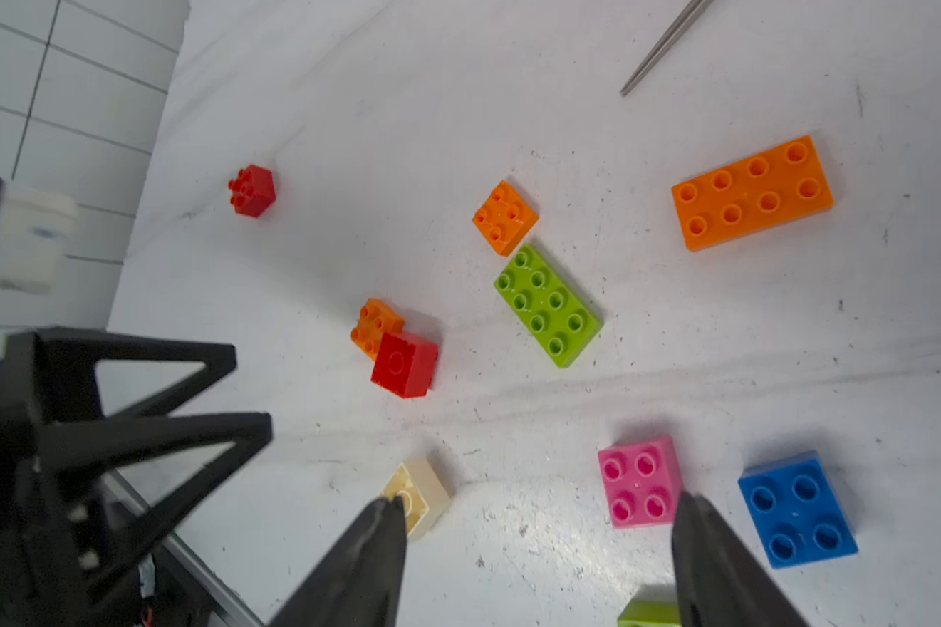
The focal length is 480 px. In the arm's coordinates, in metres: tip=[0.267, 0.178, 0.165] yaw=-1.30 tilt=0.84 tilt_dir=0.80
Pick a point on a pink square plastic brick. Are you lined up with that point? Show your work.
Pink square plastic brick: at (640, 469)
Spot straight below the gripper: (698, 438)
Offset right in the image ≈ -0.021 m
Offset up in the image ≈ -0.012 m
Image right, in the arm's axes = (cos(yaw), sin(yaw)) = (cos(-1.30), sin(-1.30)) = (0.267, -0.964)
Image up, in the arm's axes = (-sin(yaw), cos(yaw)) = (0.964, 0.267)
Move = offset right × image right + offset up × image up = -0.021 × (0.267, -0.964) + (-0.012) × (0.964, 0.267) = (-0.017, 0.017) m
Goal = tip + move = (0.267, 0.178) + (-0.017, 0.017) = (0.250, 0.195) m
Length of the move = √((-0.017)² + 0.017²) = 0.024 m
Lined up (within 0.02 m)? 0.024 ≥ 0.02, so no
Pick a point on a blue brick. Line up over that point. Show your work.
Blue brick: at (787, 492)
Spot straight below the gripper: (698, 438)
Offset right in the image ≈ 0.037 m
Offset up in the image ≈ -0.015 m
Image right, in the arm's axes = (cos(yaw), sin(yaw)) = (cos(-1.30), sin(-1.30)) = (0.267, -0.964)
Image up, in the arm's axes = (-sin(yaw), cos(yaw)) = (0.964, 0.267)
Move = offset right × image right + offset up × image up = 0.037 × (0.267, -0.964) + (-0.015) × (0.964, 0.267) = (-0.005, -0.040) m
Goal = tip + move = (0.267, 0.178) + (-0.005, -0.040) = (0.262, 0.138) m
Length of the move = √((-0.005)² + (-0.040)²) = 0.040 m
Lined up already (within 0.02 m)? 0.040 ≥ 0.02, so no
